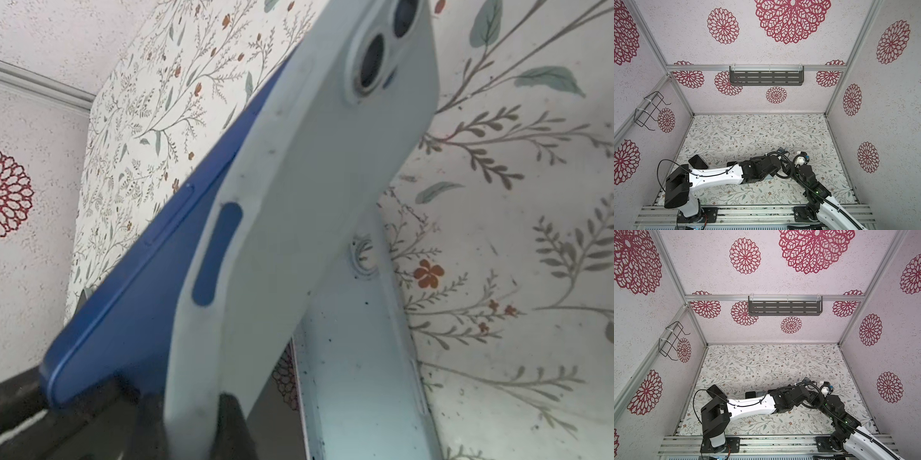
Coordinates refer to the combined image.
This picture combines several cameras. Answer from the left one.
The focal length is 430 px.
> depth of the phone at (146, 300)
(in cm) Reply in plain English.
The camera is separated from the phone at (146, 300) by 9.8cm.
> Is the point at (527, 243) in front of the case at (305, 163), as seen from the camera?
no
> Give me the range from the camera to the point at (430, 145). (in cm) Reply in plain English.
Relative to the camera, the point at (430, 145) sits at a depth of 24.7cm.
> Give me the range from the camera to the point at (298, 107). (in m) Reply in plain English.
The estimated depth of the point at (298, 107) from the camera is 0.099m.
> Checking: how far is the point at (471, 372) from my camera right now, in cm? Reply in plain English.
The range from the camera to the point at (471, 372) is 21.9cm.
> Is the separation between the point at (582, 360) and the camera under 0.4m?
yes
